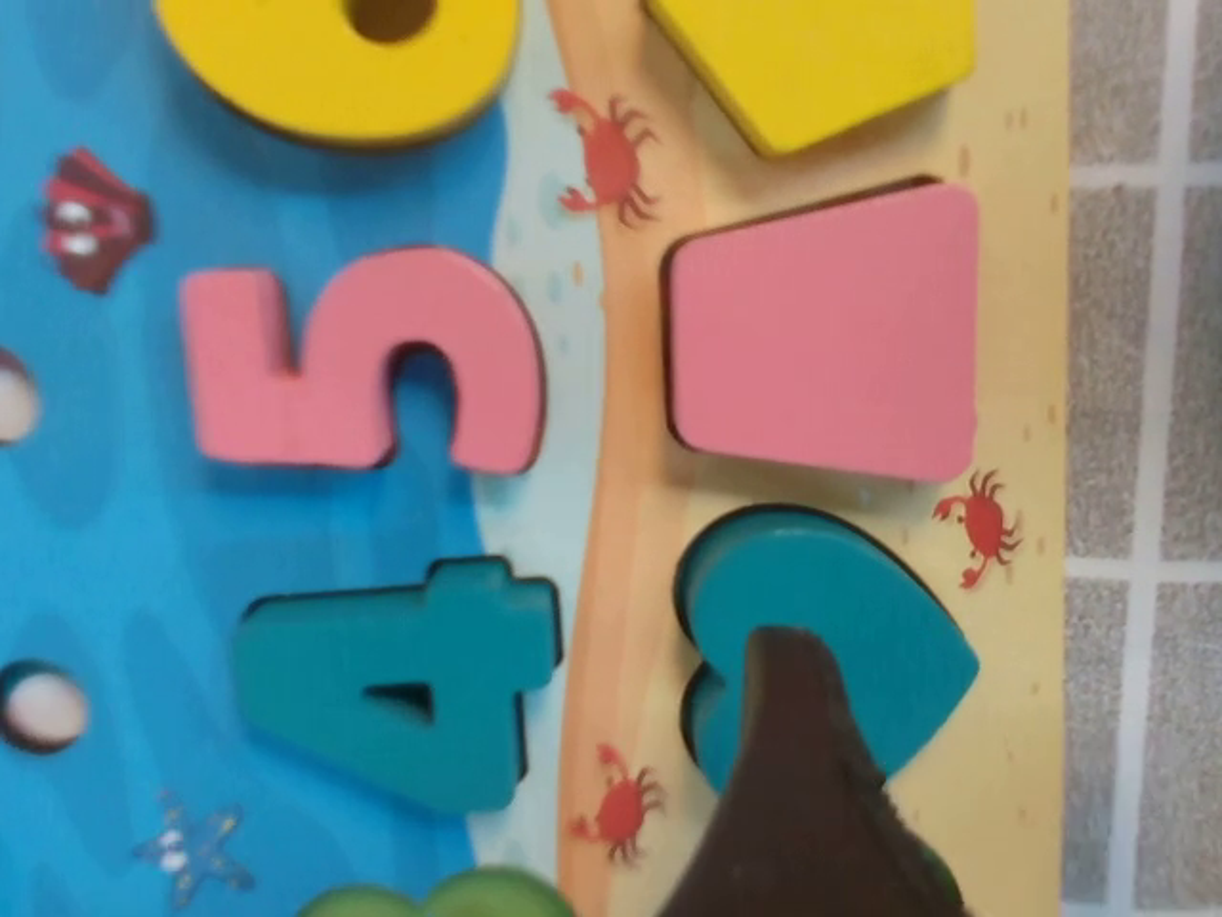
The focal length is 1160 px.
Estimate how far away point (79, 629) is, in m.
0.140
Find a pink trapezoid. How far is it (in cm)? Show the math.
Position in the image: (821, 325)
Edge pixels: (668, 328), (977, 334)
Apparent span = √((977 − 668)² + (334 − 328)²) = 309 px
True span ≈ 3.4 cm
Distance from the camera = focal length × true span / apparent span = 1160 × 3.4 / 309 = 12.8 cm
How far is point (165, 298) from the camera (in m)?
0.132
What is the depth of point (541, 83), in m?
0.128
